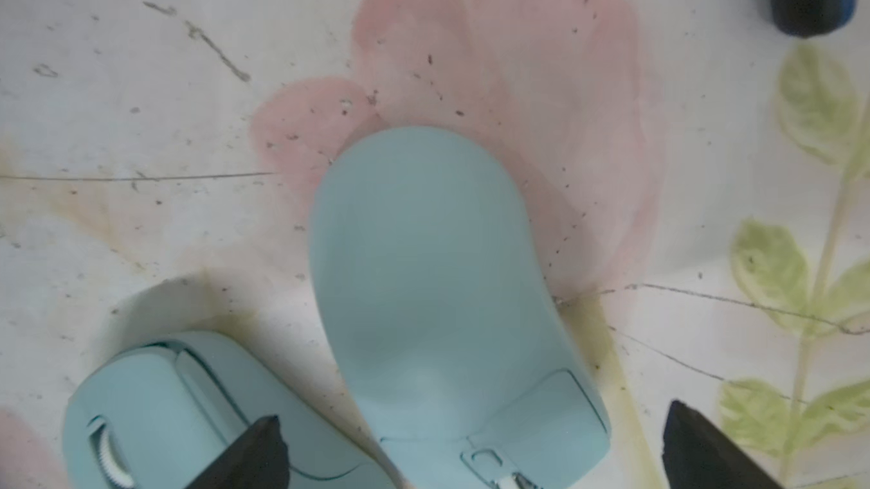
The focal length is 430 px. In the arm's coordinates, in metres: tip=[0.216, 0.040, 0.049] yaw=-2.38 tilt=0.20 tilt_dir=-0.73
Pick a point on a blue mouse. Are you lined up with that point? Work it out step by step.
Blue mouse: at (468, 382)
Spot straight below the gripper: (475, 429)
Error right in the picture ≈ -0.002 m
Error up in the picture ≈ 0.011 m
Picture right, in the arm's axes = (cos(yaw), sin(yaw)) = (cos(-2.38), sin(-2.38)) = (-0.724, -0.690)
Picture up, in the arm's axes = (-sin(yaw), cos(yaw)) = (0.690, -0.724)
Move = error right × picture right + error up × picture up = -0.002 × (-0.724, -0.690) + 0.011 × (0.690, -0.724) = (0.009, -0.007) m
Goal = tip + move = (0.216, 0.040) + (0.009, -0.007) = (0.225, 0.033) m
Length of the move = √(0.009² + (-0.007)²) = 0.011 m
Lined up (within 0.02 m)? 0.011 < 0.02, so yes
